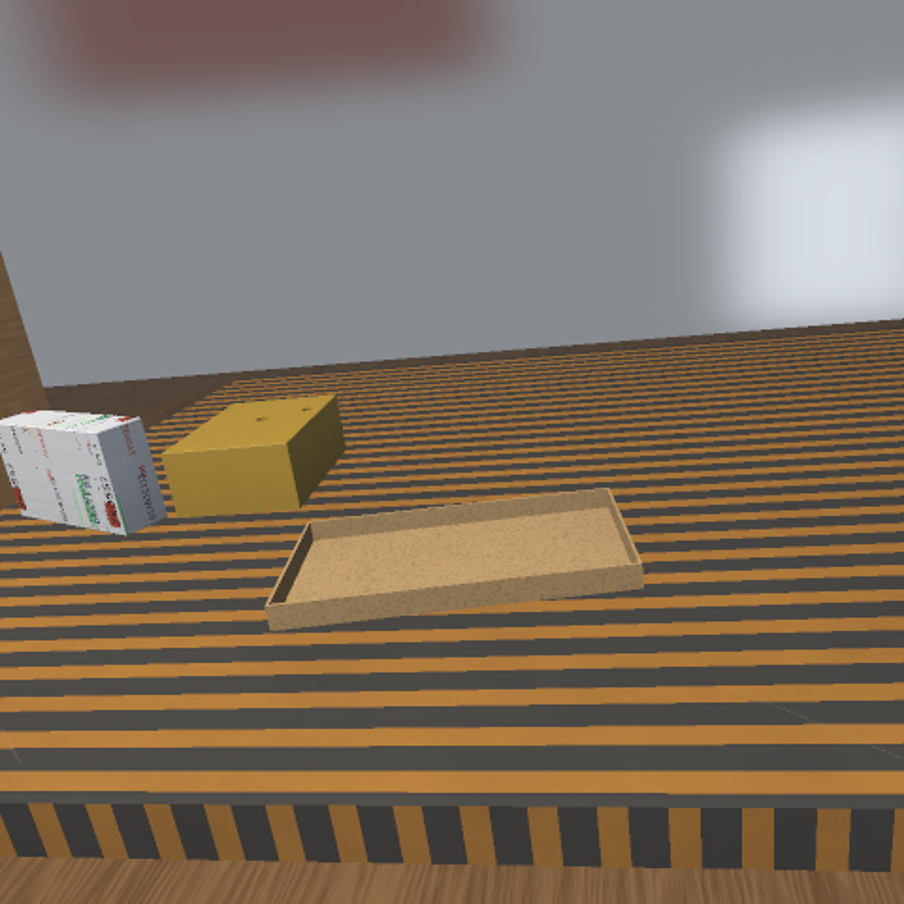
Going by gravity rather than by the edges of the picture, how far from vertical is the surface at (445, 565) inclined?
90 degrees
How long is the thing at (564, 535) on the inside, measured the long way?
18.3 cm
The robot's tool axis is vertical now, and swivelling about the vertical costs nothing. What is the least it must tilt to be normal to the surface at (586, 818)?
90 degrees
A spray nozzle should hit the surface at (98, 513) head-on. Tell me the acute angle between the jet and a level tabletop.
0 degrees
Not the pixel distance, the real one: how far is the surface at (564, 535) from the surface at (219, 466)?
24.6 cm
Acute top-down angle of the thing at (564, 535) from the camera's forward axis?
86 degrees
